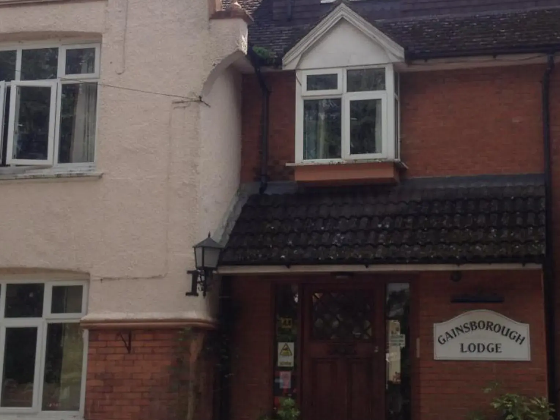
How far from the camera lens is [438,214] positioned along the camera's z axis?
13.3 meters

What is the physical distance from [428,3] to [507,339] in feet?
17.7

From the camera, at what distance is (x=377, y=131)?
14.1 metres

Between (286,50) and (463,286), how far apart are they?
169 inches

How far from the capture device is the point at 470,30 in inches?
573

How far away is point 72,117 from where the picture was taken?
14.1m

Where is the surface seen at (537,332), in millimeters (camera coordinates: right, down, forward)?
(3180, 1508, 12647)

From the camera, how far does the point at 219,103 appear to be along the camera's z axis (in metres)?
14.2

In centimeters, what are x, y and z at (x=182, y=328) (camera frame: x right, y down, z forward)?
(-122, 148, 1307)

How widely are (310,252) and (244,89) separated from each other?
322 centimetres

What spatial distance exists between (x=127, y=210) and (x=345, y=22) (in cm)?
400

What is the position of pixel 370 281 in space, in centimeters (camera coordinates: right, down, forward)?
(124, 97, 1401)

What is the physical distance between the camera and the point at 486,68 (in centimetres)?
1415

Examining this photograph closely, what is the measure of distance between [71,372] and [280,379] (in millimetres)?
2762

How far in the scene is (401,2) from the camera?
15450mm

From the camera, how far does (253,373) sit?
46.1 feet

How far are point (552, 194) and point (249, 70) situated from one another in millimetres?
4634

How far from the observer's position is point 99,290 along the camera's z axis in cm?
1350
